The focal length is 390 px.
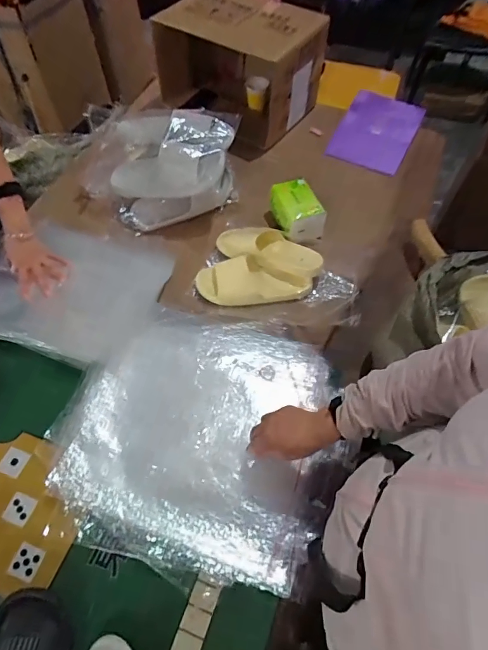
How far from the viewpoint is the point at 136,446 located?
64.6 cm

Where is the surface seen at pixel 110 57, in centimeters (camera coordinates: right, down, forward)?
(-59.2, -118.8, 171.4)

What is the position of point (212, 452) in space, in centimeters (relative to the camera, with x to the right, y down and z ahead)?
(-5.2, 20.9, 63.5)

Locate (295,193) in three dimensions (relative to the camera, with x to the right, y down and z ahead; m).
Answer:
(0.115, -0.296, 0.869)

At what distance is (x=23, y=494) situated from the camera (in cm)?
63.1

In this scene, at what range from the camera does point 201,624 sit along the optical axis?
0.541 metres

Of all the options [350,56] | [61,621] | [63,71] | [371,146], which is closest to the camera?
[61,621]

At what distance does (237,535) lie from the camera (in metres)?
0.583

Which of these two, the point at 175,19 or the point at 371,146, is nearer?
the point at 175,19

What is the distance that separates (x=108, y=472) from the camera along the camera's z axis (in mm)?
624

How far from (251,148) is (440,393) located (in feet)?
2.890

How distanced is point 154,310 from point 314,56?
837mm

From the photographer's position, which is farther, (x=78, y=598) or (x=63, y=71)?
(x=63, y=71)

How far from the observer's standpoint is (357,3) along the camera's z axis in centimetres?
181.2

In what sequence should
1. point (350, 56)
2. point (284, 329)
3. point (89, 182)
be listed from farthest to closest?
point (350, 56)
point (89, 182)
point (284, 329)

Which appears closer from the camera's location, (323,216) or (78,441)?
(78,441)

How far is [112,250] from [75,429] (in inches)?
17.09

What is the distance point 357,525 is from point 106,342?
1.746ft

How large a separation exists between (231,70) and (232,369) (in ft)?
2.674

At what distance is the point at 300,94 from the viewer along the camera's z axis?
1.072 m

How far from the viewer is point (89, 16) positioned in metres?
1.543

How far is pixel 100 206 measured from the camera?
0.969 meters

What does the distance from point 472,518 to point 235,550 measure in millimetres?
433
